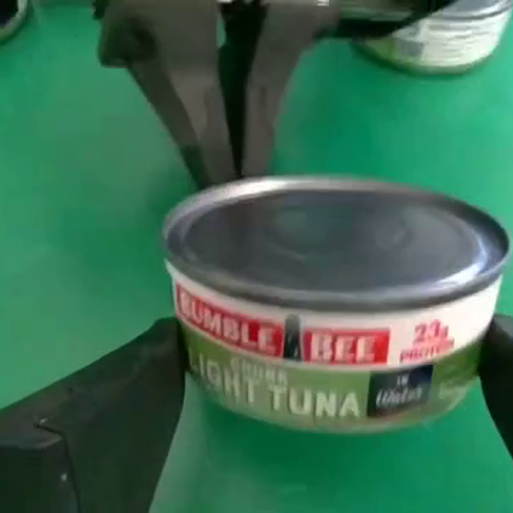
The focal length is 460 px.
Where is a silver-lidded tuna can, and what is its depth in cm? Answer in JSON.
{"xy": [337, 298], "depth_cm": 8.2}
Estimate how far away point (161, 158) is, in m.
0.205
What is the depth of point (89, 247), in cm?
17.8
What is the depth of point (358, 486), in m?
0.136
